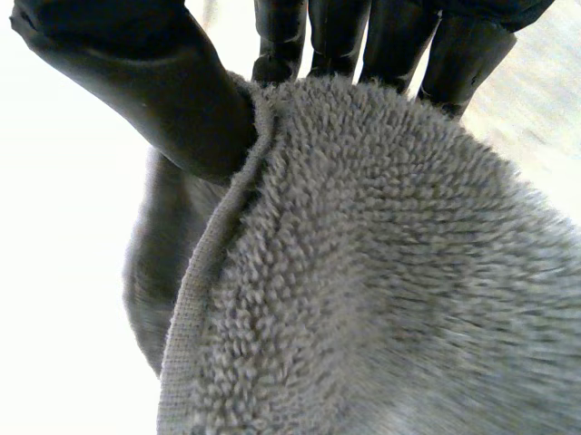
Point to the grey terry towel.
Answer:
(363, 271)

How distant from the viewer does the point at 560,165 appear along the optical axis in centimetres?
47.7

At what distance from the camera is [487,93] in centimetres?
51.2

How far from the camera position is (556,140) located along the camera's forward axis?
47.5cm

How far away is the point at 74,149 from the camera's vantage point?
45.8 cm

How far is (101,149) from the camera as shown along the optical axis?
1.522 feet

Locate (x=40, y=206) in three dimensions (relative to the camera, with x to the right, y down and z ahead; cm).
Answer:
(-30.6, -1.0, 43.9)

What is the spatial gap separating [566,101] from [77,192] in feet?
2.096

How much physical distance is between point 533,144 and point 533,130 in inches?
0.73

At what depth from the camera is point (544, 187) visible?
492 millimetres

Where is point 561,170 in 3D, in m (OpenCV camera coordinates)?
(0.370, -0.059, 0.477)

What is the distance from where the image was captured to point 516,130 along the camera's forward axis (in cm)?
49.9

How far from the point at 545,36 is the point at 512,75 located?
0.179ft

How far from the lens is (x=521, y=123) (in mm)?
494

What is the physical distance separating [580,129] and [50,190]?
681mm
